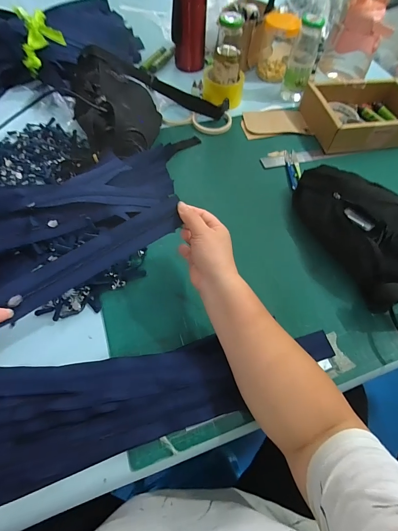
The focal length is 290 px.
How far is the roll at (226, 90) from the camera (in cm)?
69.6
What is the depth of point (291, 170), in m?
0.60
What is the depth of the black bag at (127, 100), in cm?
61.6
